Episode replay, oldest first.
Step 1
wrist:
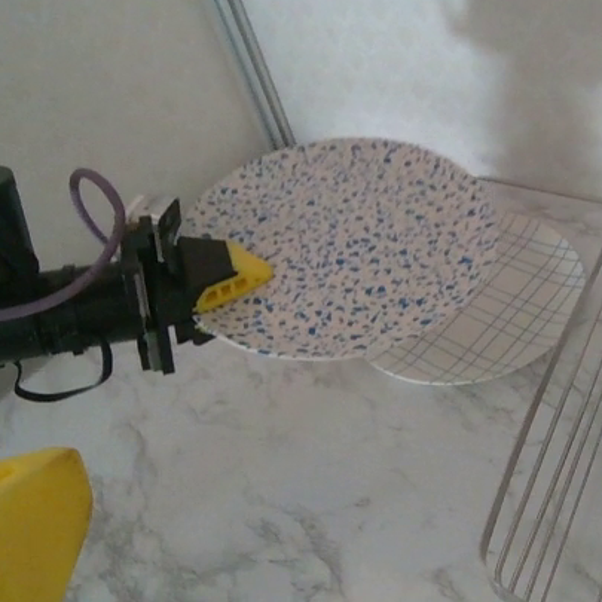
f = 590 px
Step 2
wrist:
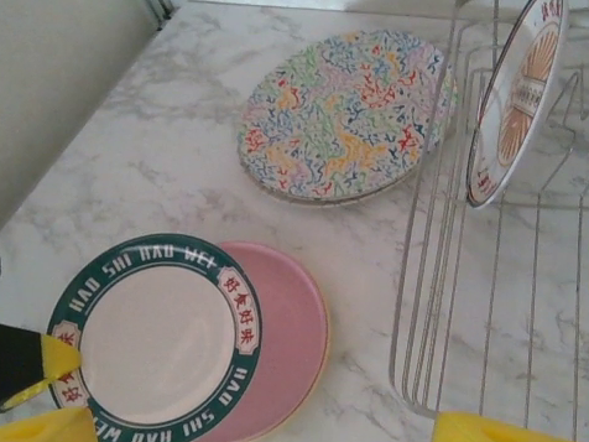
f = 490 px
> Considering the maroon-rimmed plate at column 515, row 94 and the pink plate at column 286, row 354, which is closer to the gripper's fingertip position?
pink plate
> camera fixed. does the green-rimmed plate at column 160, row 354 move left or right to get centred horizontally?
right
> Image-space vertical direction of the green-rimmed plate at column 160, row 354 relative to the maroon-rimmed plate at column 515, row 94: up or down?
down
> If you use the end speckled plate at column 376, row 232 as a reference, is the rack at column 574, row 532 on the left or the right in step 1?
right
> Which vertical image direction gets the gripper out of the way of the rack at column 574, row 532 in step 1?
up
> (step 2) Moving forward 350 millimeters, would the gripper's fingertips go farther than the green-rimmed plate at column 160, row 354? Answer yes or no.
yes
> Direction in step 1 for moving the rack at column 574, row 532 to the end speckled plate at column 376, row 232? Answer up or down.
up
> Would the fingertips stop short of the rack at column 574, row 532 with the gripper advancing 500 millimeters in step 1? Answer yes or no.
no
